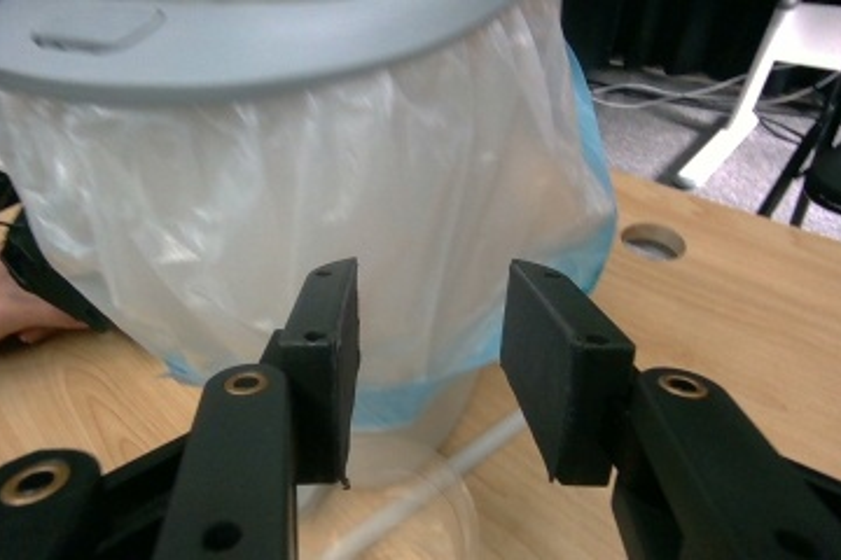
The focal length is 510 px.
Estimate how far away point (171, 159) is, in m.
0.131
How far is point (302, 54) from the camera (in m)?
0.116
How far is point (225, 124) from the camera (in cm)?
12.0
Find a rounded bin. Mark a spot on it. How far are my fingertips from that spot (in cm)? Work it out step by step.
Where the fingertips would meet: pixel (422, 318), depth ≈ 11.2 cm
Rounded bin: pixel (274, 199), depth ≈ 12.9 cm
Ahead = object depth − fingertip depth = 12.9 − 11.2 = 1.7 cm
Right of the fingertips ≈ -3.6 cm
Down from the fingertips ≈ -2.9 cm
Straight-line distance = √(ahead² + right² + down²) = √(1.7² + (-3.6)² + (-2.9)²) = 4.9 cm
